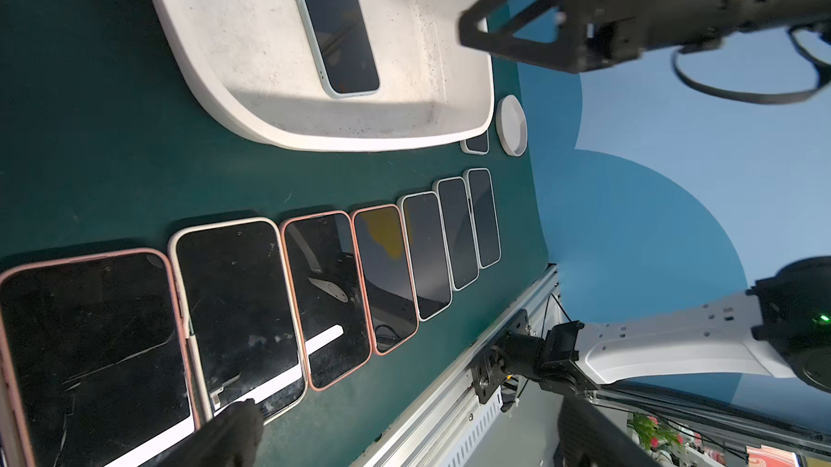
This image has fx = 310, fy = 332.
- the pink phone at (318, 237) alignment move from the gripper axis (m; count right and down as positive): -0.09, 0.06
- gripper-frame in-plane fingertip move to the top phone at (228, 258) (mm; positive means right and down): -137, 43
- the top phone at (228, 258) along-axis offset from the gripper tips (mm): 135
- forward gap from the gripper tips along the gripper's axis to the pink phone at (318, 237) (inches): 8
